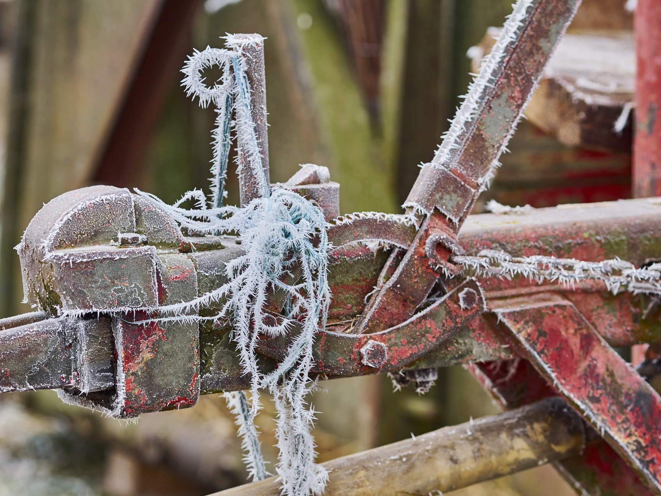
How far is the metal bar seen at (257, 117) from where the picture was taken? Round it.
92 centimetres

